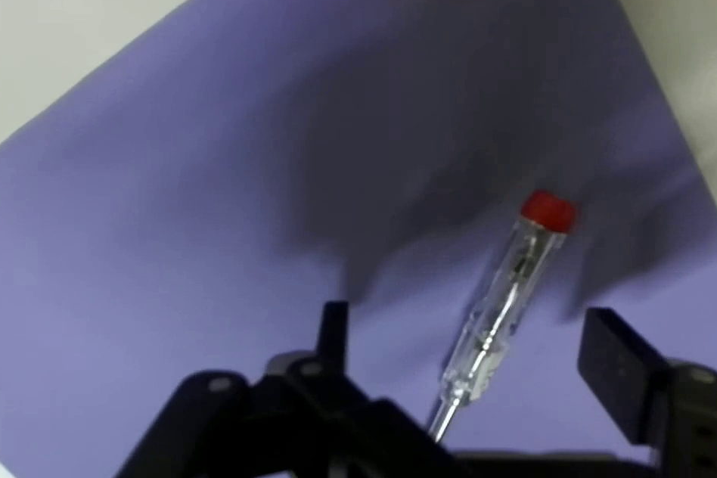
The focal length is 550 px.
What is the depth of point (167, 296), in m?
0.186
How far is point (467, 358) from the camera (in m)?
0.187
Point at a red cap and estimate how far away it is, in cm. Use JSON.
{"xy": [547, 211], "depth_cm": 17.0}
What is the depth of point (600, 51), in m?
0.160
